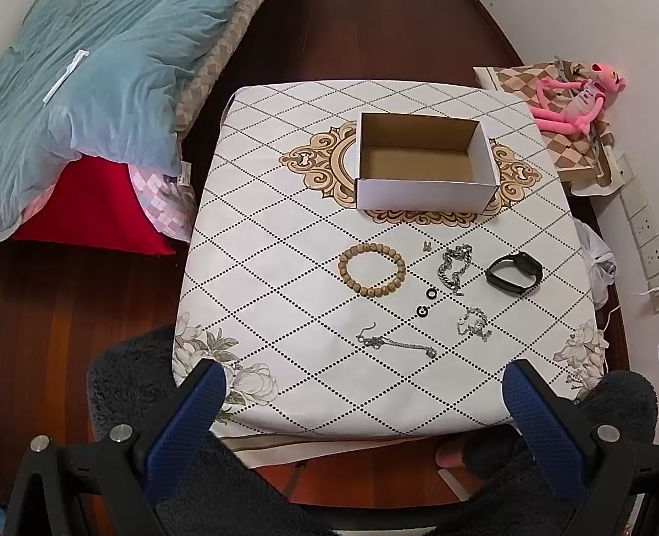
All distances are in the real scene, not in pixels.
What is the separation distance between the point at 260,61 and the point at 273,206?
1.211m

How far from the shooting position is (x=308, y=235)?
1.459 feet

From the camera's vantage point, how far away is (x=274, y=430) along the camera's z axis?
36.0 cm

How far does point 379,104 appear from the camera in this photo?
0.533 metres

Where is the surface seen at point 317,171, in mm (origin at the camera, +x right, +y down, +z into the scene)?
(-19, -141, 484)

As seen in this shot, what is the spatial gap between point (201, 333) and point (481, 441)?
0.521m

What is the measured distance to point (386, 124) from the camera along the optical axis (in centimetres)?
45.1

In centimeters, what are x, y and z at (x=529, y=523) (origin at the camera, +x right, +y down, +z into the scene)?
(20.0, 27.2, 23.0)

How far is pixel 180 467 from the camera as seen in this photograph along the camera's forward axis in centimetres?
7.6

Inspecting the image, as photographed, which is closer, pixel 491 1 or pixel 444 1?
pixel 491 1

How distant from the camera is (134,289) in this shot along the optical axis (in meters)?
0.929

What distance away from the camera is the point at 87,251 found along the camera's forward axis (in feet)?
3.250

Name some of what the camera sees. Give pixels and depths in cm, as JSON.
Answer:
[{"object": "empty box", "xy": [426, 163], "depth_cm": 47.4}, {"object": "table", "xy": [271, 196], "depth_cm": 47.2}, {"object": "beads", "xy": [371, 268], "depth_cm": 42.1}]

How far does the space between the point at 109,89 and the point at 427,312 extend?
23.74 inches

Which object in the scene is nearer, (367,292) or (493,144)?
(367,292)

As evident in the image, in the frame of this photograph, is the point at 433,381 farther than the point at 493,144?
No

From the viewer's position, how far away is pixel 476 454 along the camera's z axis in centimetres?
51.8

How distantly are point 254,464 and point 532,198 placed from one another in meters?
0.536
